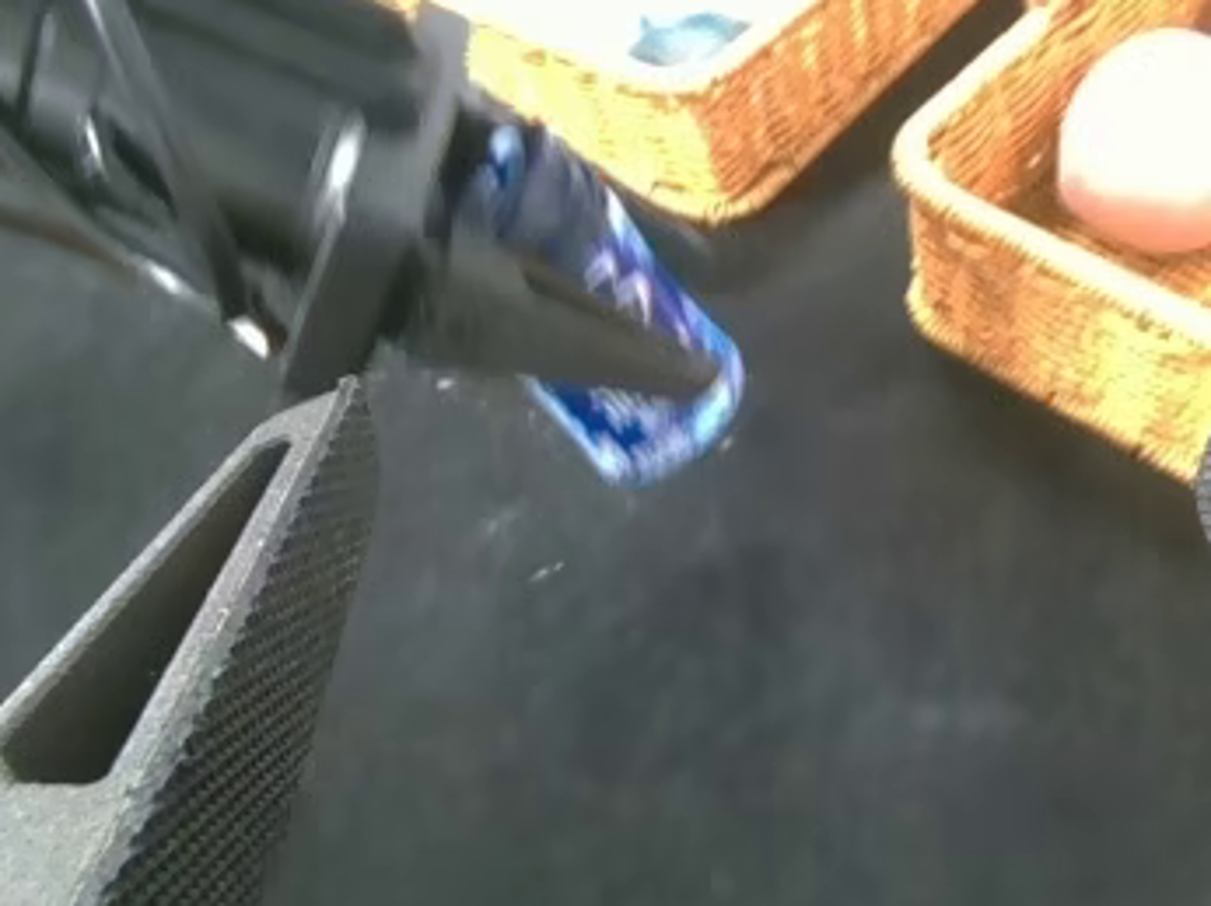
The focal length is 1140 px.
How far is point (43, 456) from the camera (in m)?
0.459
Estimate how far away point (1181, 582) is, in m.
0.322
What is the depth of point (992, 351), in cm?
36.8
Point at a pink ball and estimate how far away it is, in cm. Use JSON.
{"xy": [1167, 124], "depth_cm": 34.9}
